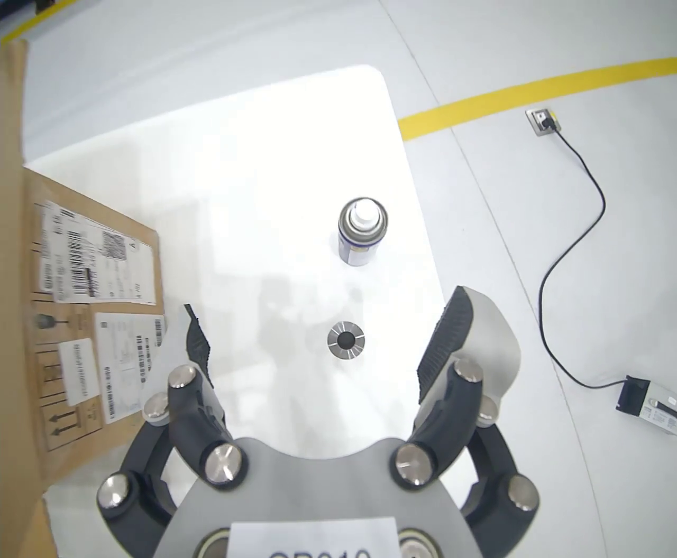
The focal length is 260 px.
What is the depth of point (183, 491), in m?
0.295
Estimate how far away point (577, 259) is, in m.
0.825
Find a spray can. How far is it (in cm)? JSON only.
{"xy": [363, 232], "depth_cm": 21.8}
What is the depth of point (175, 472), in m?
0.297
